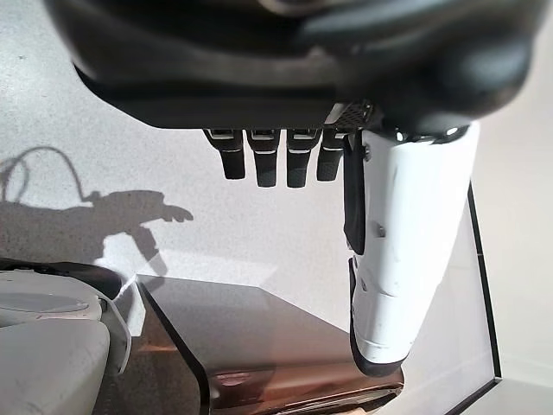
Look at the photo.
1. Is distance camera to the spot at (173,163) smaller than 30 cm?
no
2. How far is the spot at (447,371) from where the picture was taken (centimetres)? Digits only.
112
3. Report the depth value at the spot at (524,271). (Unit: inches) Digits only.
51
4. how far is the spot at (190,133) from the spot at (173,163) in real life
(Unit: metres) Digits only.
0.08
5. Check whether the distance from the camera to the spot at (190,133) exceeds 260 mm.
yes
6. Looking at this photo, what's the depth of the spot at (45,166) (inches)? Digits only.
18
